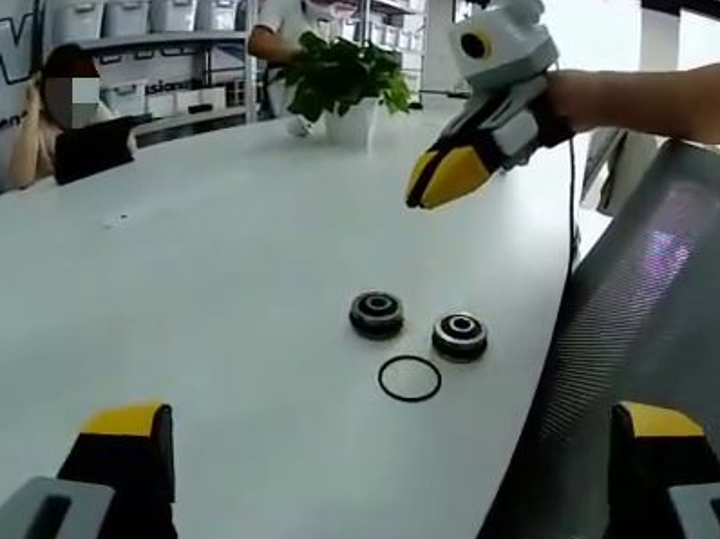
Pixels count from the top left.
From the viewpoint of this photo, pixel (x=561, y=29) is 4188 millimetres away.
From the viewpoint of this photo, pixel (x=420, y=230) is 481 millimetres away.
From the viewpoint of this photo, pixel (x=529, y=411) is 225 millimetres away.
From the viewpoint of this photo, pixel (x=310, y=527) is 162 millimetres away.
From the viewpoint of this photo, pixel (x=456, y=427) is 218 millimetres away.
